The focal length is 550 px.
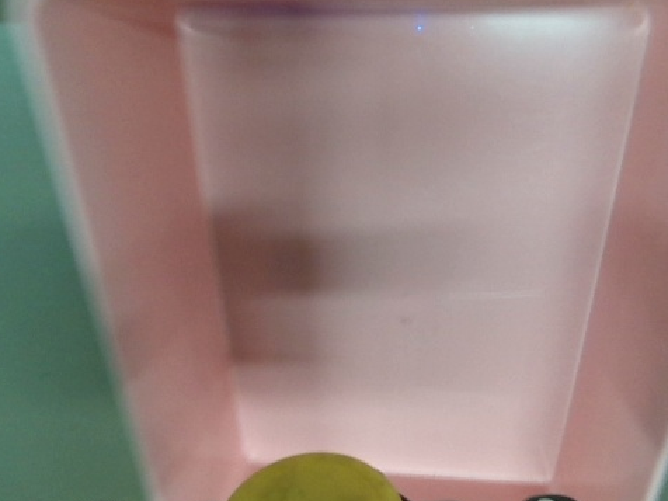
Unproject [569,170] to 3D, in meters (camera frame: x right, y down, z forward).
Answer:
(0.117, -0.040, 0.266)

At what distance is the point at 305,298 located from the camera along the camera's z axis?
324 mm

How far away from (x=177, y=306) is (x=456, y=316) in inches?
6.14

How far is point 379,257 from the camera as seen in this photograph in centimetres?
30.4

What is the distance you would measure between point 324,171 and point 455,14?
0.098 metres

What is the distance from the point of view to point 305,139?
0.929 feet

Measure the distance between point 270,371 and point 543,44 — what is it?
0.805 ft

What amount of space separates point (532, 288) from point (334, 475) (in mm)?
216

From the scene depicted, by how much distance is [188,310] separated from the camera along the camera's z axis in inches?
11.95

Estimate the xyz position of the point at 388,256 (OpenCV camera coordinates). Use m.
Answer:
(0.030, 0.003, 0.303)

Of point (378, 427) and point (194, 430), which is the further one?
point (378, 427)

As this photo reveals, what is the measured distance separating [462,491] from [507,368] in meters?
0.104

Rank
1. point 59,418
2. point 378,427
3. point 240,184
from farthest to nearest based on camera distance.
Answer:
point 59,418
point 378,427
point 240,184

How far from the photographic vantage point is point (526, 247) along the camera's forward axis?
287 mm

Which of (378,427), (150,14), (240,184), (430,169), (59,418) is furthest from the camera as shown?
(59,418)

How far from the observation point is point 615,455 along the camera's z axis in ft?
0.888

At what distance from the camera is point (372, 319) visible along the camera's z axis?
0.323 m

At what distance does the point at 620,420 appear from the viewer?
26.5 centimetres

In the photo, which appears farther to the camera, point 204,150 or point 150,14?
point 204,150

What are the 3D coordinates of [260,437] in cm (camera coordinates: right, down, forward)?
(-5.2, 13.2, 38.1)

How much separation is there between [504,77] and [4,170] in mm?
278

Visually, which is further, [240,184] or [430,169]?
[240,184]

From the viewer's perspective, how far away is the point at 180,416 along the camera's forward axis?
0.308 meters
